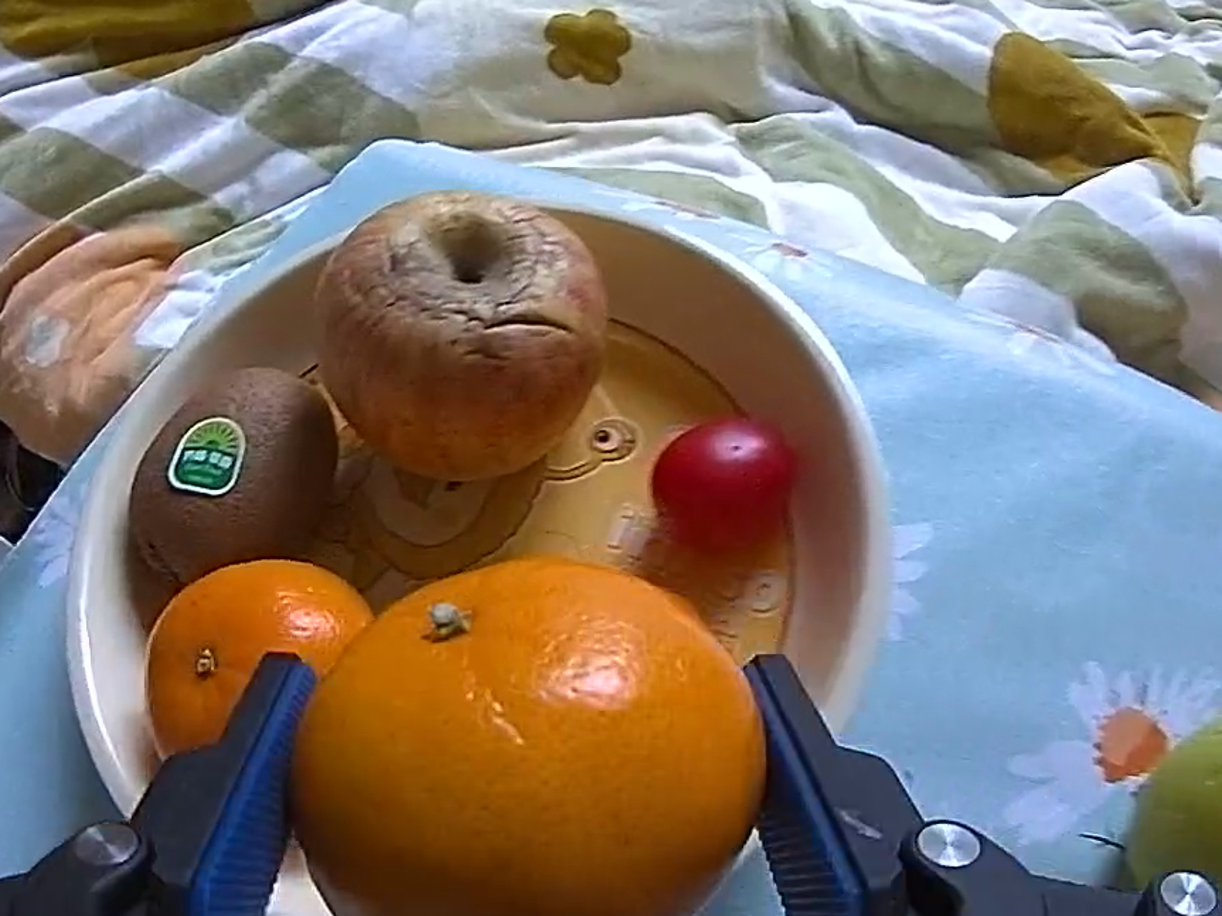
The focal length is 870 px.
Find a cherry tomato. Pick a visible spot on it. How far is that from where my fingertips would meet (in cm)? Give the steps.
Where the fingertips would meet: at (525, 695), depth ≈ 12.9 cm
Cherry tomato: at (725, 474), depth ≈ 19.1 cm
Ahead = object depth − fingertip depth = 19.1 − 12.9 = 6.2 cm
Right of the fingertips ≈ 4.5 cm
Down from the fingertips ≈ -3.2 cm
Total distance = √(ahead² + right² + down²) = √(6.2² + 4.5² + (-3.2)²) = 8.3 cm
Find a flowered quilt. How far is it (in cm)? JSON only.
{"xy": [858, 27], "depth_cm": 54.9}
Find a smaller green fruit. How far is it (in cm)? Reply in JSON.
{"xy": [1221, 800], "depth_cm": 12.0}
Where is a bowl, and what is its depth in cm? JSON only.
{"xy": [701, 334], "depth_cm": 22.8}
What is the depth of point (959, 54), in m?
0.508
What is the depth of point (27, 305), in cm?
62.1
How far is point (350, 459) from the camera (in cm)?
24.1
